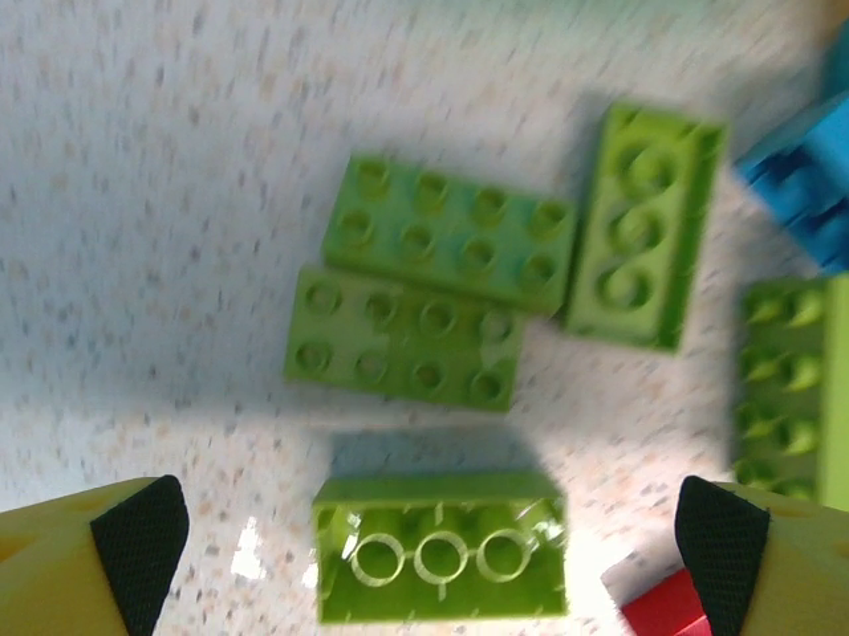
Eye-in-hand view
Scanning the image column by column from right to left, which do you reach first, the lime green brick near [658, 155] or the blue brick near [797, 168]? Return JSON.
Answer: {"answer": "the blue brick"}
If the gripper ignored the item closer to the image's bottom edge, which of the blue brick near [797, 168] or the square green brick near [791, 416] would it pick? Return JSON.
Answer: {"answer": "the blue brick"}
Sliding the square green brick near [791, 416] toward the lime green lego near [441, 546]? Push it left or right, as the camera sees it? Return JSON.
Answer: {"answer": "left"}
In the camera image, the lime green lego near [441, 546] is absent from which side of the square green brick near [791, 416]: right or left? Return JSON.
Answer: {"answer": "right"}
